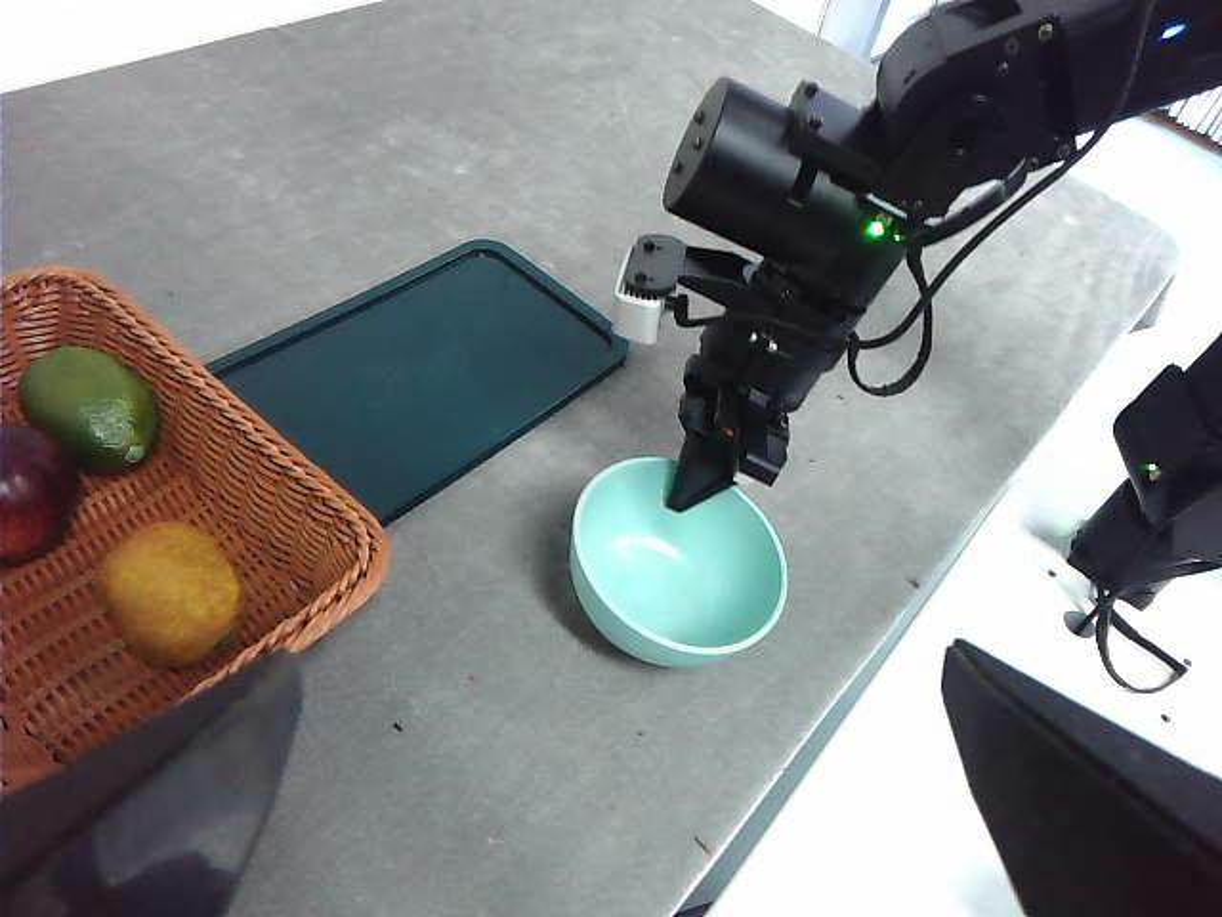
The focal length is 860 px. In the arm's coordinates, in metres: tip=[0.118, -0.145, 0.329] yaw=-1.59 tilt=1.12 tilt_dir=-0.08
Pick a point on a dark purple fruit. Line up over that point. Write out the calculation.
Dark purple fruit: at (29, 493)
Spot straight below the gripper: below the image
Error right in the image ~ -0.254 m
Error up in the image ~ 0.208 m
Image right, in the arm's axes = (cos(yaw), sin(yaw)) = (cos(-1.59), sin(-1.59)) = (-0.019, -1.000)
Image up, in the arm's axes = (-sin(yaw), cos(yaw)) = (1.000, -0.019)
Move = error right * image right + error up * image up = -0.254 * (-0.019, -1.000) + 0.208 * (1.000, -0.019) = (0.213, 0.250) m
Target = tip + move = (0.118, -0.145) + (0.213, 0.250) = (0.331, 0.105) m
Distance to move = sqrt(0.213**2 + 0.250**2) = 0.328 m
Lined up before moving (within 0.02 m)? 0.328 >= 0.02, so no
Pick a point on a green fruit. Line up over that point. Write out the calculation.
Green fruit: at (88, 405)
Spot straight below the gripper: below the image
Error right in the image ~ -0.247 m
Error up in the image ~ 0.263 m
Image right, in the arm's axes = (cos(yaw), sin(yaw)) = (cos(-1.59), sin(-1.59)) = (-0.019, -1.000)
Image up, in the arm's axes = (-sin(yaw), cos(yaw)) = (1.000, -0.019)
Move = error right * image right + error up * image up = -0.247 * (-0.019, -1.000) + 0.263 * (1.000, -0.019) = (0.268, 0.242) m
Target = tip + move = (0.118, -0.145) + (0.268, 0.242) = (0.386, 0.097) m
Distance to move = sqrt(0.268**2 + 0.242**2) = 0.361 m
Lined up before moving (within 0.02 m)? 0.361 >= 0.02, so no
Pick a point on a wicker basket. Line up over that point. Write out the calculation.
Wicker basket: at (289, 501)
Spot straight below the gripper: below the image
Error right in the image ~ -0.141 m
Error up in the image ~ 0.226 m
Image right, in the arm's axes = (cos(yaw), sin(yaw)) = (cos(-1.59), sin(-1.59)) = (-0.019, -1.000)
Image up, in the arm's axes = (-sin(yaw), cos(yaw)) = (1.000, -0.019)
Move = error right * image right + error up * image up = -0.141 * (-0.019, -1.000) + 0.226 * (1.000, -0.019) = (0.229, 0.137) m
Target = tip + move = (0.118, -0.145) + (0.229, 0.137) = (0.347, -0.008) m
Distance to move = sqrt(0.229**2 + 0.137**2) = 0.267 m
Lined up before moving (within 0.02 m)? 0.267 >= 0.02, so no
